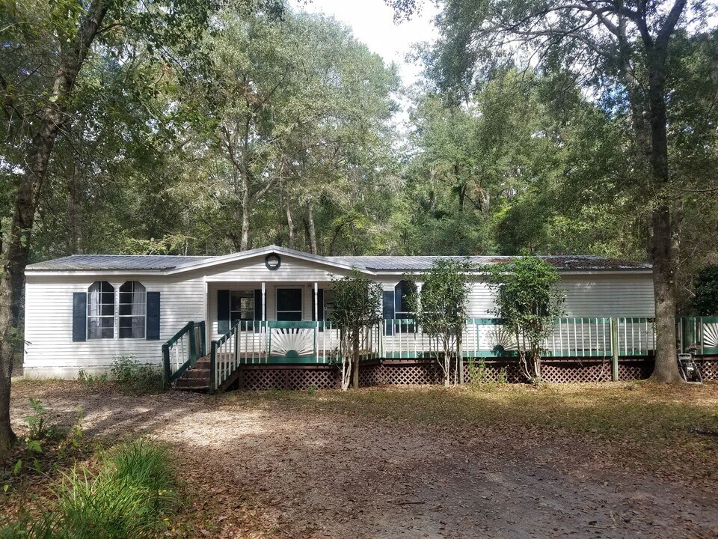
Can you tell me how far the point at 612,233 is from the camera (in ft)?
51.9

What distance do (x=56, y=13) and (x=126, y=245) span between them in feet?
65.7

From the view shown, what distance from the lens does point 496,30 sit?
12.9 m

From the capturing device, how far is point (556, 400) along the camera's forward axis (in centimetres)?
980

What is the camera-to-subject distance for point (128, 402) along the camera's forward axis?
30.9 ft

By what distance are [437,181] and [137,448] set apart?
27148 mm

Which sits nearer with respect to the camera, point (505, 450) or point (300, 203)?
point (505, 450)

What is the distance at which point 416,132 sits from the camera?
33000mm

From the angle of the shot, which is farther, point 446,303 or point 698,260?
point 698,260

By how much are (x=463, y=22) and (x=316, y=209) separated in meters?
17.9

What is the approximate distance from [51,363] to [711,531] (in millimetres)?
14176

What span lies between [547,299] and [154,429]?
29.0ft

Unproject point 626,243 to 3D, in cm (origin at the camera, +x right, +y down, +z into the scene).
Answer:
(1045, -101, 1833)

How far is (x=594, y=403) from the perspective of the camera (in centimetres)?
944

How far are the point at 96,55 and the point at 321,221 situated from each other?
901 inches

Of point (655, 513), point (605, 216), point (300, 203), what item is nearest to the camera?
point (655, 513)

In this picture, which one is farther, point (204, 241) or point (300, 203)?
point (204, 241)

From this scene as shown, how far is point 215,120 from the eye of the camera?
22.7ft

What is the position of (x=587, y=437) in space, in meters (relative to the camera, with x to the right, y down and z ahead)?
(3.39, 2.49, 6.97)

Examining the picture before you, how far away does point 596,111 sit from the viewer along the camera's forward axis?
12.9m

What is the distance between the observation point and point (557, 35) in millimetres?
12766

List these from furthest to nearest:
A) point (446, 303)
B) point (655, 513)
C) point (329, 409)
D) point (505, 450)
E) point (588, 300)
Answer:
point (588, 300), point (446, 303), point (329, 409), point (505, 450), point (655, 513)

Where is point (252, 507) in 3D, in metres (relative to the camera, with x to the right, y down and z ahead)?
(-1.01, 2.26, 4.45)
